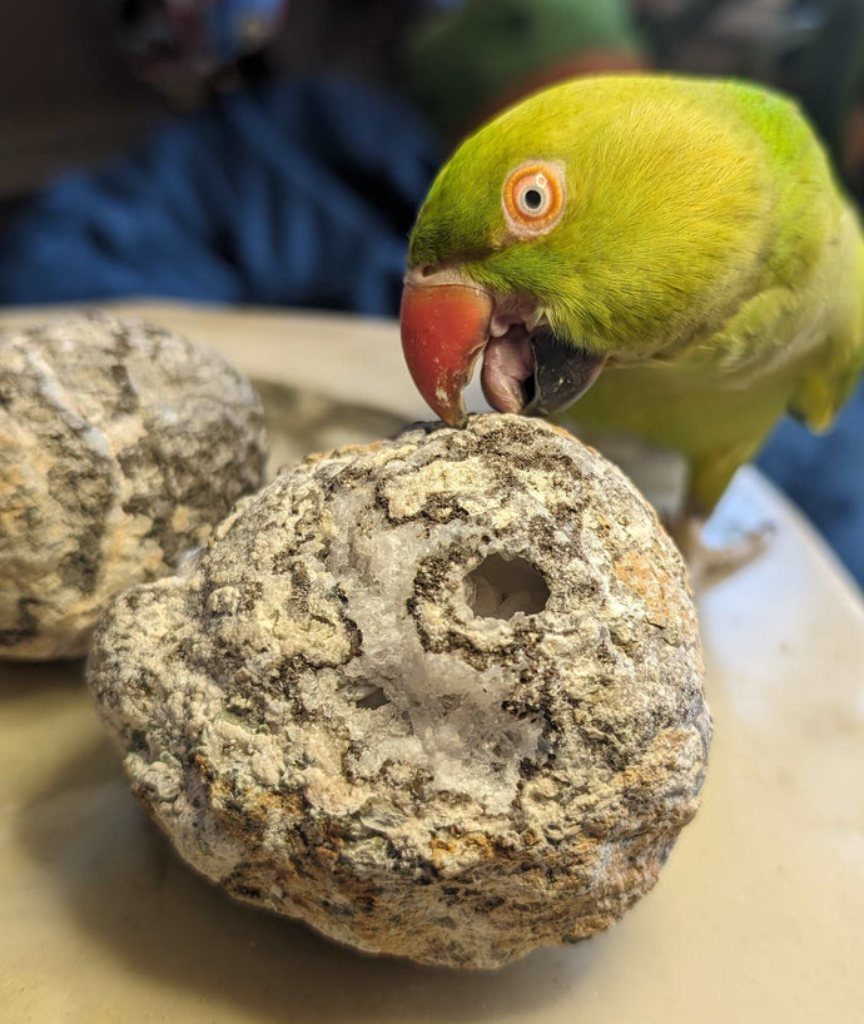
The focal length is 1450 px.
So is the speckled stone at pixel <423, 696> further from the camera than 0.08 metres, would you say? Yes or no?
yes
